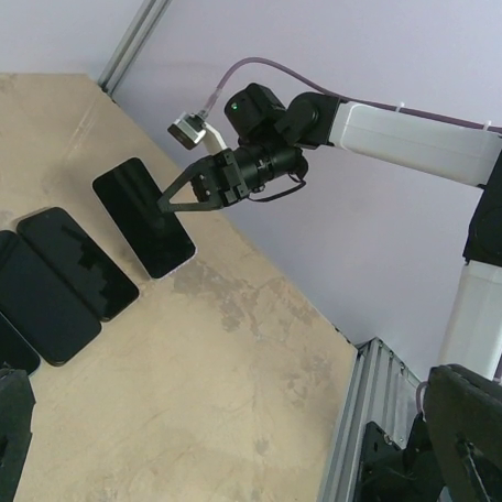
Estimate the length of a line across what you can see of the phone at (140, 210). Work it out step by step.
Real size ≈ 13.9 cm
Opposite edges: (113, 169), (177, 266)
Size in the image = √((177 - 113)² + (266 - 169)²) = 116 px
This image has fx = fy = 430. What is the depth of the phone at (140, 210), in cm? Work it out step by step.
Depth = focal length · real size / size in the image = 430 · 13.9 / 116 = 51.5 cm
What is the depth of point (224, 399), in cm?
49.4
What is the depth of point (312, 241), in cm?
80.5
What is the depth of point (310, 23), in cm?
69.2
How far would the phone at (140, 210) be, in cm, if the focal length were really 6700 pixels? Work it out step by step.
Depth = focal length · real size / size in the image = 6700 · 13.9 / 116 = 802.8 cm
